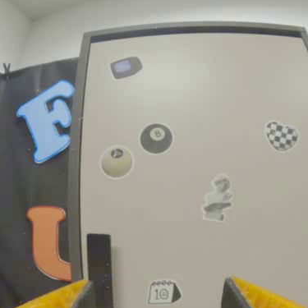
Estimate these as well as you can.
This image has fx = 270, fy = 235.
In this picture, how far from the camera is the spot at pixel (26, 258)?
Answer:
92.7 cm
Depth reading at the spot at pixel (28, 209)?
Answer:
97.8 cm
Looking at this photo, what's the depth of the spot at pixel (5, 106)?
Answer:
117.0 cm
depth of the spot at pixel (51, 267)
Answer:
88.0 cm
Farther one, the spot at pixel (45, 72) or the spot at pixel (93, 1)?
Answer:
the spot at pixel (93, 1)
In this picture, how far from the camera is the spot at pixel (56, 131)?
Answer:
104.5 cm
